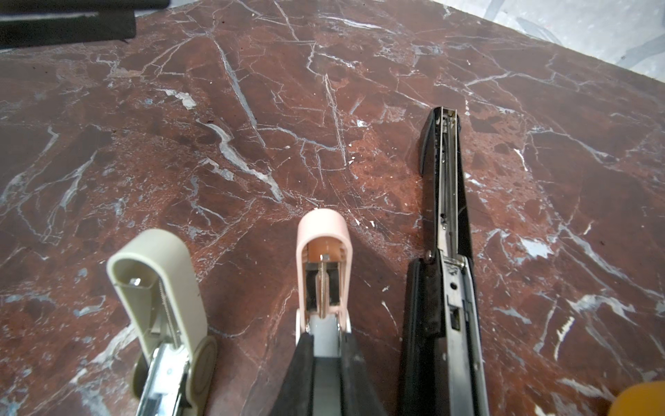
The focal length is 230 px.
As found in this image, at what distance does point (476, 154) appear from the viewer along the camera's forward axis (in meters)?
0.22

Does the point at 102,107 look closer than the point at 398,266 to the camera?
No

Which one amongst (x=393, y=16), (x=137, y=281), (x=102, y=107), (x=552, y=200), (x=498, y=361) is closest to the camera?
(x=137, y=281)

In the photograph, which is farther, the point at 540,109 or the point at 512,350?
the point at 540,109

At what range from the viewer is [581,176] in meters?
0.21

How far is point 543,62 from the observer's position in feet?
1.06

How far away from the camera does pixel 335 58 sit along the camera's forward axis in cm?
30.5

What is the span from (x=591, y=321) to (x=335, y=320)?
0.17 m

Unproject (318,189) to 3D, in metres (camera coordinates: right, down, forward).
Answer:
(-0.005, -0.015, 0.192)

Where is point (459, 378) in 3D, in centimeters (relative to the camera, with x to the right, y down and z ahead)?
(6.0, 7.0, 10.3)

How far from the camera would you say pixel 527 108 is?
265mm

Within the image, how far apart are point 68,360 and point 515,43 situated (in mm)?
574

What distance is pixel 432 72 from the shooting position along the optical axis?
29.7 centimetres

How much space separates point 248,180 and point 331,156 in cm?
7.5

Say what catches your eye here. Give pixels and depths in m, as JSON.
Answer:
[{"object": "beige stapler", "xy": [158, 280], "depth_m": 0.089}, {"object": "black stapler", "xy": [446, 198], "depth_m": 0.159}, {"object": "pink stapler", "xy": [323, 259], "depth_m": 0.091}]

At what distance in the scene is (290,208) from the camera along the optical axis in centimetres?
18.1

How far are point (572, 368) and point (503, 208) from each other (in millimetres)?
103

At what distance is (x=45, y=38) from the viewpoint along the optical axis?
0.12 metres
